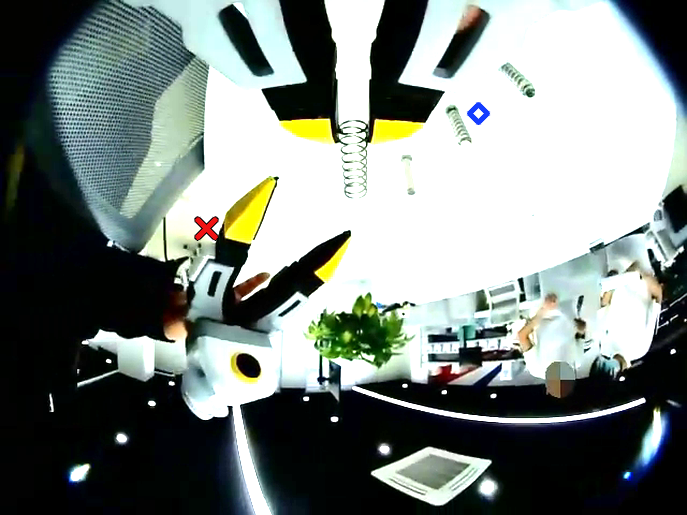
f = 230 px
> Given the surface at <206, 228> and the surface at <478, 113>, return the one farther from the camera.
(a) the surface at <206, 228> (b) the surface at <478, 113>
a
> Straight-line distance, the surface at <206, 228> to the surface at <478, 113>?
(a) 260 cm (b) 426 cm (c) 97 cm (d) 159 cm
a
